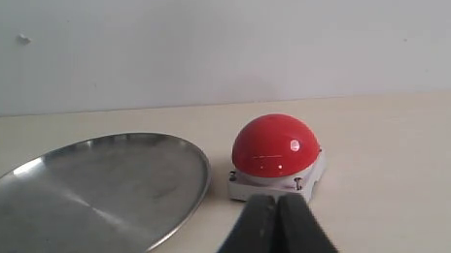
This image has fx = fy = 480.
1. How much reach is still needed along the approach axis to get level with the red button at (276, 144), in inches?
12.5 in.
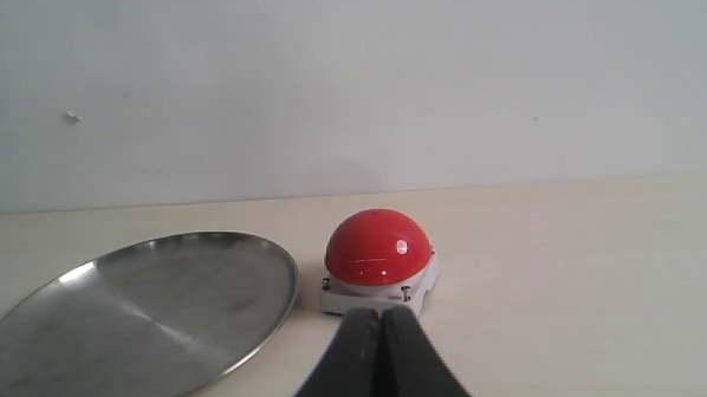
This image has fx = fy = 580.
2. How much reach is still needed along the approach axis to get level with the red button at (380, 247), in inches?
12.5 in.
